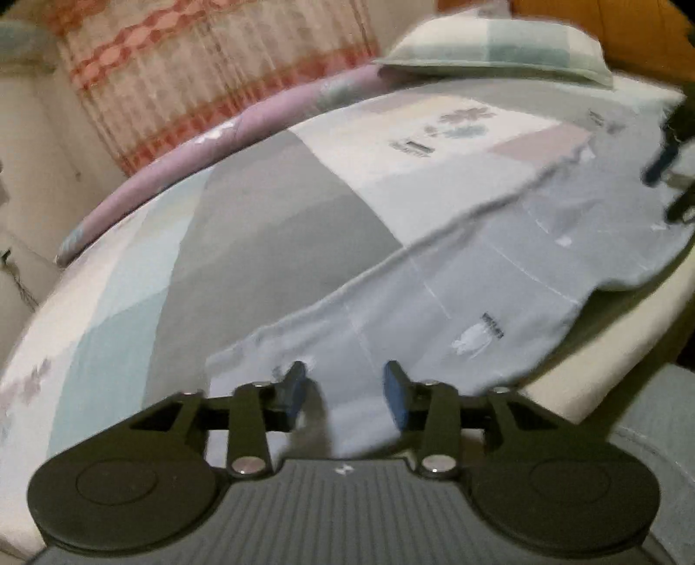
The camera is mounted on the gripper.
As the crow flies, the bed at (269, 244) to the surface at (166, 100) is 2.43 m.
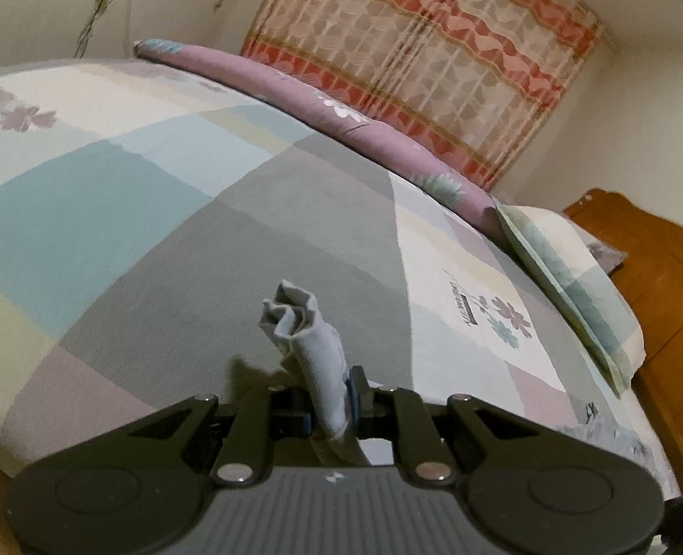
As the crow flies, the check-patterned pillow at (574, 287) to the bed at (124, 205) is 1.01 m.
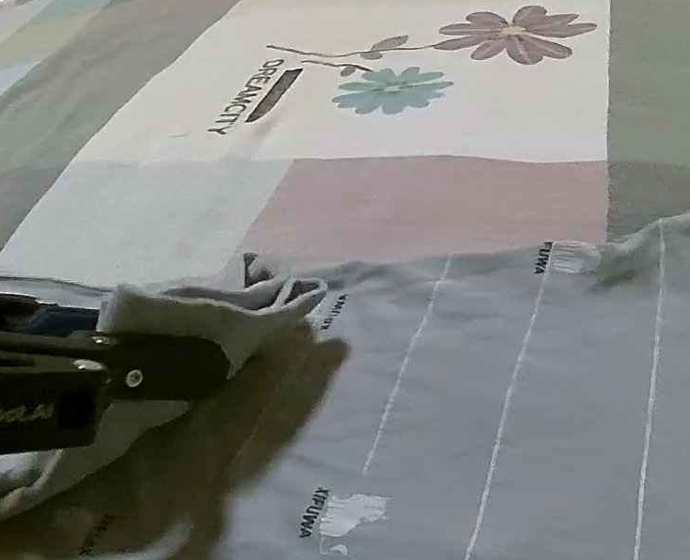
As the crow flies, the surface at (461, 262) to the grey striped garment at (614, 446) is 0.09 m.
